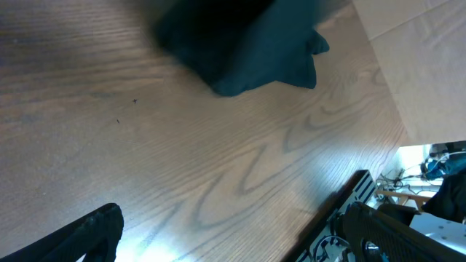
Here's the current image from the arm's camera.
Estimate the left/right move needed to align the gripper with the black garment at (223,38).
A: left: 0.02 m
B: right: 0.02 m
A
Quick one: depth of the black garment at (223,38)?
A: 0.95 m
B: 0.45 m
B
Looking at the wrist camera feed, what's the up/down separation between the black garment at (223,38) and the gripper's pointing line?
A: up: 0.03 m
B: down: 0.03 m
A
